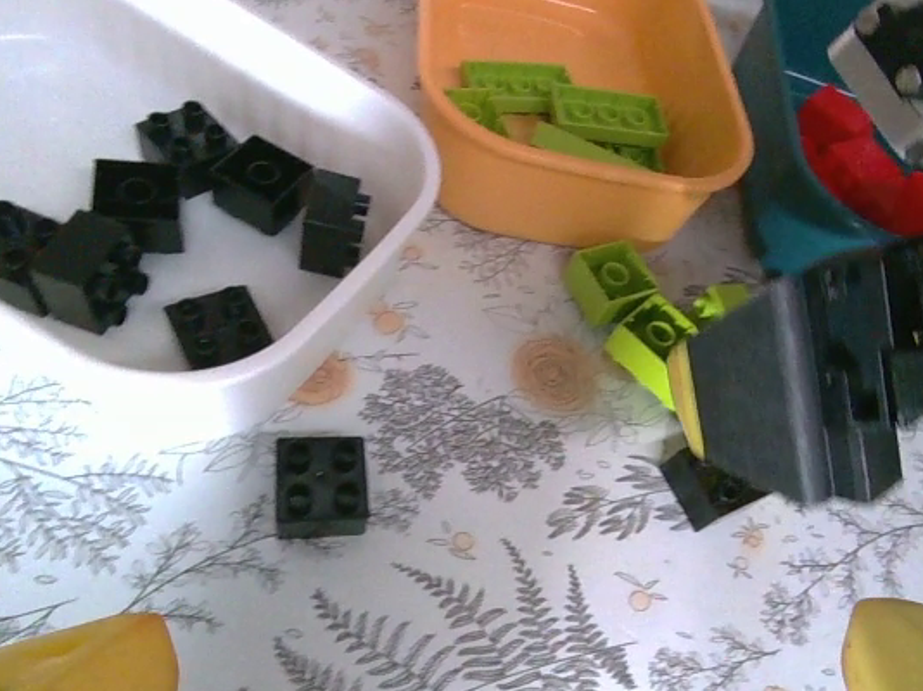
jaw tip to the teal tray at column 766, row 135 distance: 14 inches
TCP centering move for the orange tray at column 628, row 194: right: 2 inches and up: 1 inch
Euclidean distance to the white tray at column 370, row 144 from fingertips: 10 inches
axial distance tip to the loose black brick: 5 inches
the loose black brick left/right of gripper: left
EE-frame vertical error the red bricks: up: 1 inch
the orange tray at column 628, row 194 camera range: 12 inches
